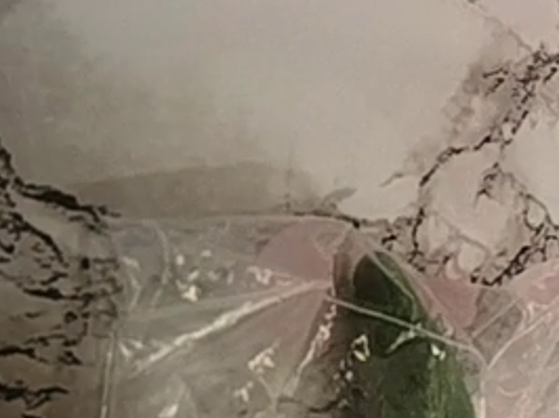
The distance from the camera to the spot at pixel (68, 284) comes out to 9.0 cm.
From the viewpoint of this photo, the spot at pixel (326, 152) is 12.7 cm away.
The spot at pixel (423, 232) appears at a camera distance of 15.1 cm.
The spot at pixel (78, 143) sits 9.0 cm from the camera.
The spot at pixel (486, 143) lies at roughly 17.3 cm from the camera.
In this image, the depth of the spot at pixel (358, 276) is roughly 13.0 cm.
From the lens, the spot at pixel (410, 68) is about 14.6 cm away.
The 3D distance between the spot at pixel (358, 276) and the spot at pixel (68, 284) comes to 5.8 cm.
